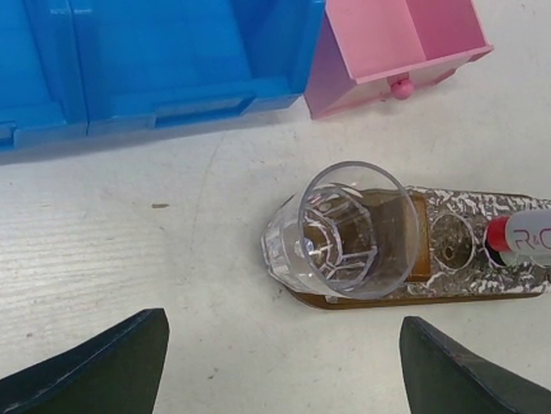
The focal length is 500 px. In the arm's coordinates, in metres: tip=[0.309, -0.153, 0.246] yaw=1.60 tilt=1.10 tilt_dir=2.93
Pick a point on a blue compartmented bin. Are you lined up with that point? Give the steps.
Blue compartmented bin: at (189, 40)
Where the gripper would land, going straight down: (156, 335)
Error right in the image ~ 0.011 m
Error up in the image ~ 0.226 m
Image right, in the arm's axes = (cos(yaw), sin(yaw)) = (cos(1.60), sin(1.60)) = (-0.029, 1.000)
Image up, in the arm's axes = (-sin(yaw), cos(yaw)) = (-1.000, -0.029)
Move = error right * image right + error up * image up = 0.011 * (-0.029, 1.000) + 0.226 * (-1.000, -0.029) = (-0.226, 0.004) m
New position = tip + move = (0.309, -0.153) + (-0.226, 0.004) = (0.083, -0.149) m
Length of the move = sqrt((-0.226)**2 + 0.004**2) = 0.226 m
Lined up (within 0.02 m)? 0.226 >= 0.02, so no
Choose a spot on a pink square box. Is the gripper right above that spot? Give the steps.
Pink square box: at (400, 29)
Where the gripper would land, going straight down: (156, 335)
Error right in the image ~ 0.206 m
Error up in the image ~ 0.289 m
Image right, in the arm's axes = (cos(yaw), sin(yaw)) = (cos(1.60), sin(1.60)) = (-0.029, 1.000)
Image up, in the arm's axes = (-sin(yaw), cos(yaw)) = (-1.000, -0.029)
Move = error right * image right + error up * image up = 0.206 * (-0.029, 1.000) + 0.289 * (-1.000, -0.029) = (-0.295, 0.198) m
New position = tip + move = (0.309, -0.153) + (-0.295, 0.198) = (0.014, 0.045) m
Length of the move = sqrt((-0.295)**2 + 0.198**2) = 0.355 m
Lined up (within 0.02 m)? 0.355 >= 0.02, so no
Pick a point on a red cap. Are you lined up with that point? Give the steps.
Red cap: at (497, 230)
Where the gripper would land, going straight down: (156, 335)
Error right in the image ~ 0.219 m
Error up in the image ~ 0.078 m
Image right, in the arm's axes = (cos(yaw), sin(yaw)) = (cos(1.60), sin(1.60)) = (-0.029, 1.000)
Image up, in the arm's axes = (-sin(yaw), cos(yaw)) = (-1.000, -0.029)
Move = error right * image right + error up * image up = 0.219 * (-0.029, 1.000) + 0.078 * (-1.000, -0.029) = (-0.084, 0.217) m
New position = tip + move = (0.309, -0.153) + (-0.084, 0.217) = (0.225, 0.064) m
Length of the move = sqrt((-0.084)**2 + 0.217**2) = 0.233 m
Lined up (within 0.02 m)? 0.233 >= 0.02, so no
